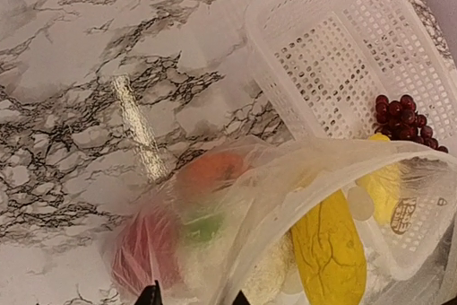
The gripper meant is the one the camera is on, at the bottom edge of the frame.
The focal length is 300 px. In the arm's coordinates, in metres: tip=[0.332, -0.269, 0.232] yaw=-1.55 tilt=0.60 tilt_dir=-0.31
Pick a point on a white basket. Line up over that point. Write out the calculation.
White basket: pixel (338, 40)
Spot straight below the gripper: (147, 220)
Offset right in the image ~ 0.271 m
Offset up in the image ~ 0.233 m
Image right, in the arm's axes = (cos(yaw), sin(yaw)) = (cos(-1.55), sin(-1.55)) = (0.021, -1.000)
Image up, in the arm's axes = (-sin(yaw), cos(yaw)) = (1.000, 0.021)
Move = offset right * image right + offset up * image up = 0.271 * (0.021, -1.000) + 0.233 * (1.000, 0.021) = (0.239, -0.266) m
New position = tip + move = (0.332, -0.269) + (0.239, -0.266) = (0.571, -0.535) m
Distance to move = sqrt(0.239**2 + (-0.266)**2) = 0.358 m
Lined up already (within 0.02 m)? 0.358 >= 0.02, so no
